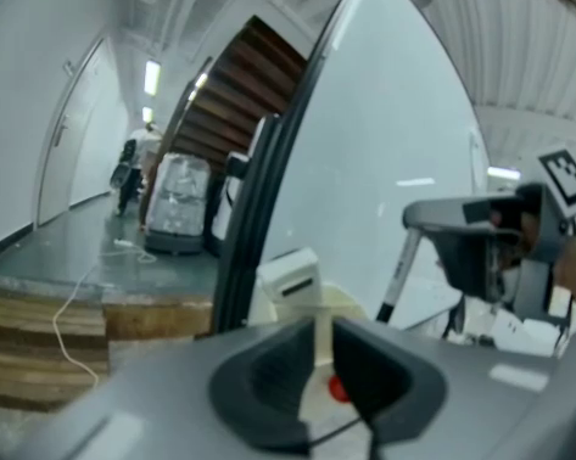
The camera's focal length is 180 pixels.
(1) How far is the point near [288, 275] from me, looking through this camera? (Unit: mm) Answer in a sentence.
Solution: Relative to the camera, the point near [288, 275] sits at a depth of 158mm.
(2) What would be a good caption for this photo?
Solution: A gripper's wide-angle view of a glossy white panel, with a hallway and a wooden staircase beyond.
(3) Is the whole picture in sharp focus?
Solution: No, the picture is soft overall, and the dark gripper fingers at the bottom are especially blurry.
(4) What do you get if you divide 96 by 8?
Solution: Dividing 96 by 8 gives 12.
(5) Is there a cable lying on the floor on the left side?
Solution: Yes, a thin white cable trails across the floor there.
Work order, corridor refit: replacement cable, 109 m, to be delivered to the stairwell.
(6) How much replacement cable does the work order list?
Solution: The work order lists 109 m of replacement cable.
